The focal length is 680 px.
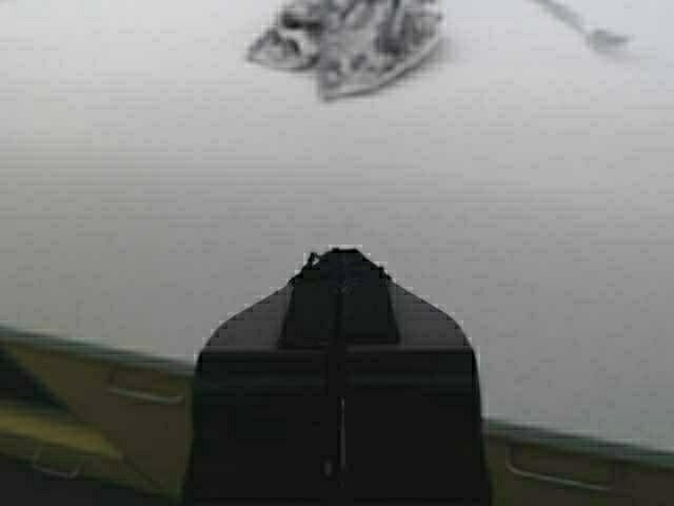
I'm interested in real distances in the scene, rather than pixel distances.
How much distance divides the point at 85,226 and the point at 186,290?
0.156 m

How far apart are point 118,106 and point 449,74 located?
392mm

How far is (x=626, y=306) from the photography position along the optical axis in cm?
53.9

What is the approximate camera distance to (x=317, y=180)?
67.6 centimetres

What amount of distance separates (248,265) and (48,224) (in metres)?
0.241

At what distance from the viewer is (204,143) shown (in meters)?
0.738

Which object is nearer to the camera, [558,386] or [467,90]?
[558,386]

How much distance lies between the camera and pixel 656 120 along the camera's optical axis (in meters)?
0.641

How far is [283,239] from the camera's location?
0.640 metres

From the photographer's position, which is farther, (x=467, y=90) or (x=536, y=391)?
(x=467, y=90)

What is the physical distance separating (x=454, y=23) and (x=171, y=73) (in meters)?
0.345

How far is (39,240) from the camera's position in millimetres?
698

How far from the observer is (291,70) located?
30.71 inches

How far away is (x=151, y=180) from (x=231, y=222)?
0.395ft

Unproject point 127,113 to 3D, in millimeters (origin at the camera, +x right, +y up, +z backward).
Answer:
(-281, 144, -792)

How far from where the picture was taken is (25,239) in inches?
27.69

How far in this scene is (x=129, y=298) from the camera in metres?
0.634

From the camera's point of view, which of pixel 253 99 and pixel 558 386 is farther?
pixel 253 99

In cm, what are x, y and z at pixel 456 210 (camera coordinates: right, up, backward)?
(8.1, 2.4, -62.3)

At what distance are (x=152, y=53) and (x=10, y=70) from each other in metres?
0.206

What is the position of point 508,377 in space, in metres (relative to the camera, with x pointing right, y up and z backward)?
(0.108, -0.110, -0.523)
